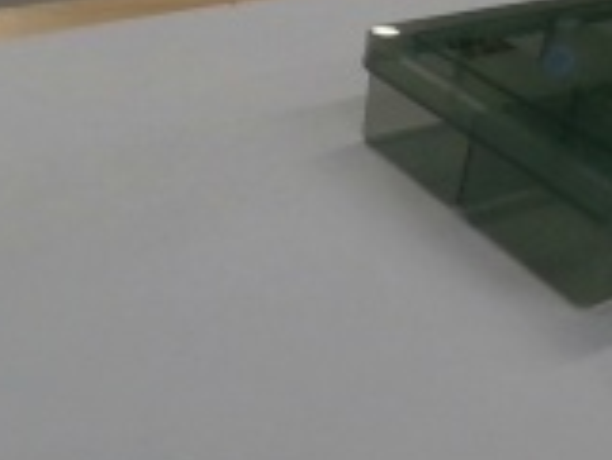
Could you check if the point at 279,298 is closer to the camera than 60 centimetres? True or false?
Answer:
True.
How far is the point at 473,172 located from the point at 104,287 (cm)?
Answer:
It's about 13 centimetres.
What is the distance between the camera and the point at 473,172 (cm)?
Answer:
Roughly 30 centimetres from the viewpoint.
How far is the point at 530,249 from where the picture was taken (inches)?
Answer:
That's 11 inches.
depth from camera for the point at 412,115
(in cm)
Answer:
Maybe 32 centimetres.
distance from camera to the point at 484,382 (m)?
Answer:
Roughly 0.24 metres from the viewpoint.
